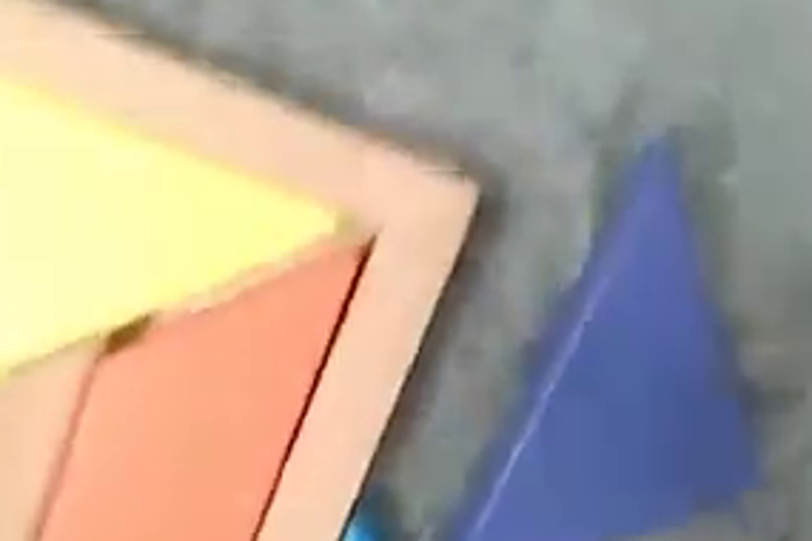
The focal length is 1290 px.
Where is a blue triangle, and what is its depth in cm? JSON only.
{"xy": [611, 402], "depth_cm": 17.5}
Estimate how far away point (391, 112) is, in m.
0.168
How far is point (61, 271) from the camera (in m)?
0.165
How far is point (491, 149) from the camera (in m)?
0.170
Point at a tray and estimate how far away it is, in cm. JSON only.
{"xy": [391, 331], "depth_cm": 16.8}
